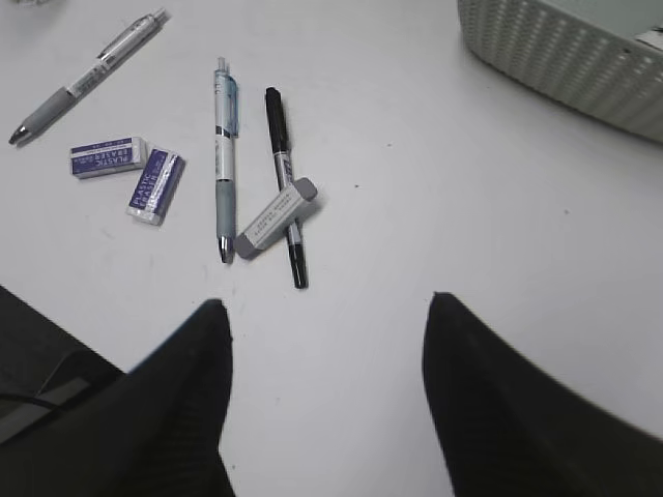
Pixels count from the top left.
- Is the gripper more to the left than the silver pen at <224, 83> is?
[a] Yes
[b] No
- [b] No
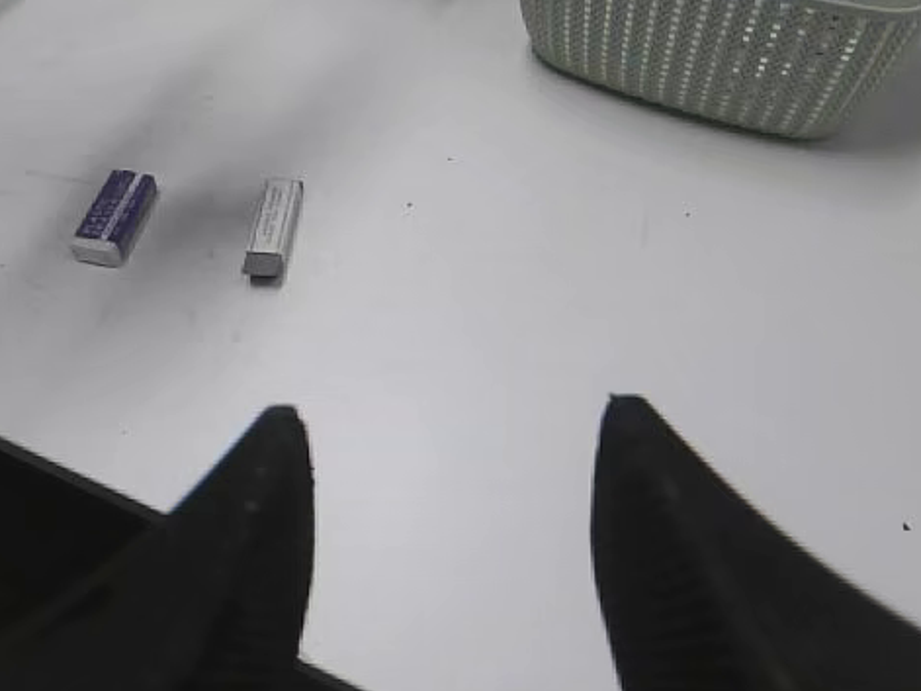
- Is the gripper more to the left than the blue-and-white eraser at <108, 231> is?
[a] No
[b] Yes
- [a] No
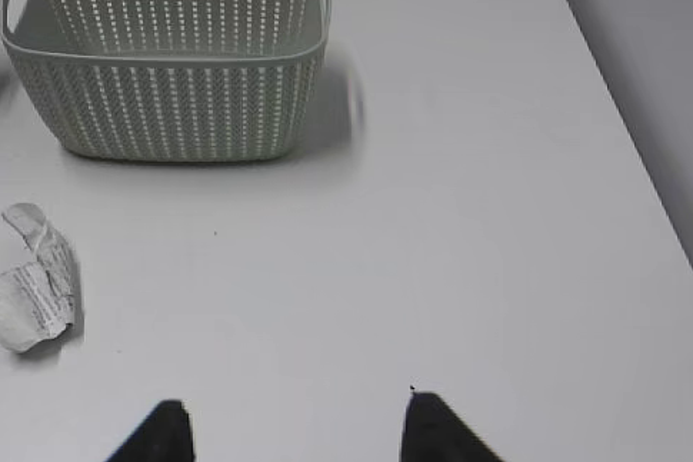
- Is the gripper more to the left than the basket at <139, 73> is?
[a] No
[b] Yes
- [a] No
